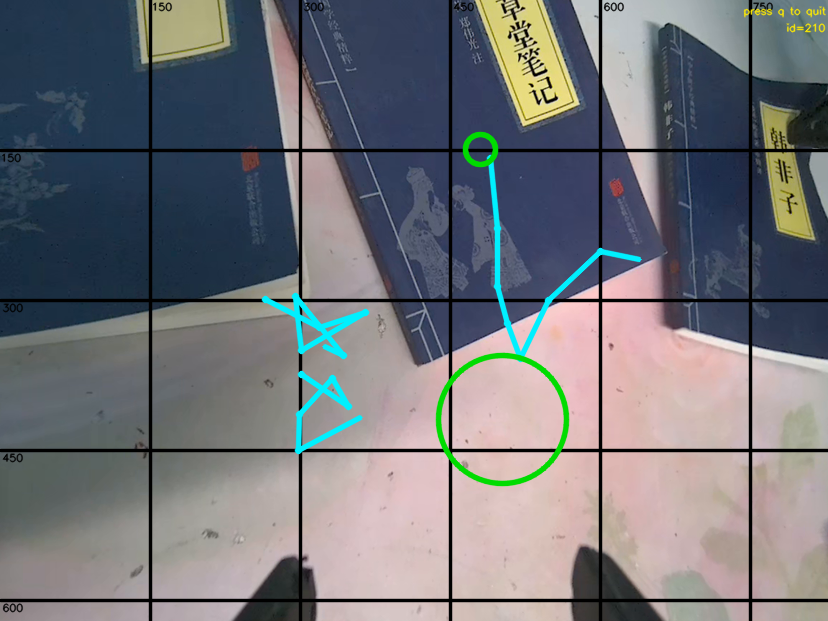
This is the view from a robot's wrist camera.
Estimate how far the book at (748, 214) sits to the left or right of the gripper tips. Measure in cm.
17.9 cm right
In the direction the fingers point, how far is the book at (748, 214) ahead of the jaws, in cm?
20.8 cm
